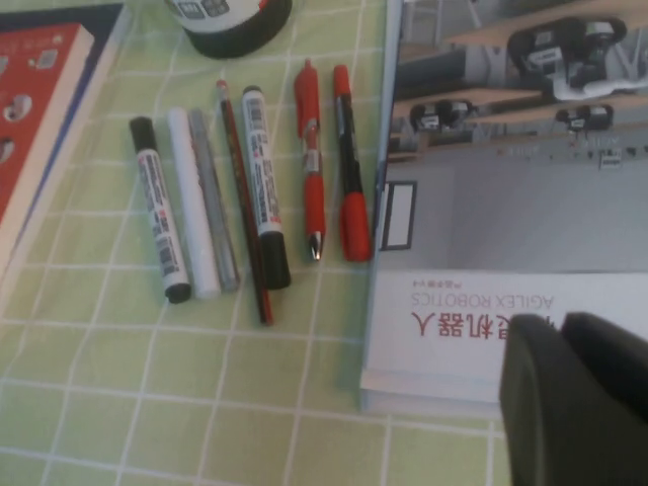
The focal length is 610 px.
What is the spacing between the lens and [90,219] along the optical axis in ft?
1.371

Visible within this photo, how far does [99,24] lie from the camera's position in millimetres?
482

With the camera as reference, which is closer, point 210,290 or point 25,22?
point 210,290

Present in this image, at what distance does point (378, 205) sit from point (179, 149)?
0.144m

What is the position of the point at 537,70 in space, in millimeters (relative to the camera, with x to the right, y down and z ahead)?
(125, -102, 349)

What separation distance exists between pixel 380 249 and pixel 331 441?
4.06 inches

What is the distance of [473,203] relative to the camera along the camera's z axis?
0.326 m

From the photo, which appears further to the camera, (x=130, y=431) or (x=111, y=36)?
(x=111, y=36)

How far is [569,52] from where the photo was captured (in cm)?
34.8

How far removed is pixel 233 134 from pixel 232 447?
19.9 cm

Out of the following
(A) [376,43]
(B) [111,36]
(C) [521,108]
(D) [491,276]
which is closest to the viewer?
(D) [491,276]

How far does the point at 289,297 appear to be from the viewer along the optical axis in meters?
0.350

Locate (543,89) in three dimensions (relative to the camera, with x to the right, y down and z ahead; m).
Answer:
(0.126, -0.089, 0.343)

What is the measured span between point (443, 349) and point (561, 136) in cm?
13.2

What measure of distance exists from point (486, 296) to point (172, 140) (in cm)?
23.2

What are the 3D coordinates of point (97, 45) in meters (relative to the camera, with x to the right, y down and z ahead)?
(-0.167, -0.157, 0.472)

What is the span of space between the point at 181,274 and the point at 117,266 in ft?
0.194

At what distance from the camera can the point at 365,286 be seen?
0.338 meters

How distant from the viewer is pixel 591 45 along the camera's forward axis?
0.345m

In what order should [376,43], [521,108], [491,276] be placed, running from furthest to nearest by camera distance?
1. [376,43]
2. [521,108]
3. [491,276]

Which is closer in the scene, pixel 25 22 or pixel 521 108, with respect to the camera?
pixel 521 108

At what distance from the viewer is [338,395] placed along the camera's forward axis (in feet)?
1.042

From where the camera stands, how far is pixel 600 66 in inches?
13.29
